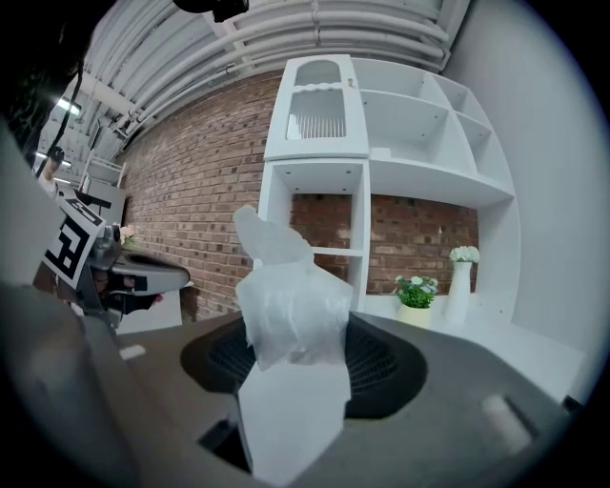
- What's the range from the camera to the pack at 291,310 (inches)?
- around 2.8 inches
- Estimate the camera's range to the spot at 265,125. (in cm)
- around 73.4 centimetres
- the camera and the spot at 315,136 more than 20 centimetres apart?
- yes
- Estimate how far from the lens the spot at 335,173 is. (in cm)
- around 40.9 centimetres
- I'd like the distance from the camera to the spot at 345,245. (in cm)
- around 63.0 centimetres
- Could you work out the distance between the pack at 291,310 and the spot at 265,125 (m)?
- around 1.036 metres
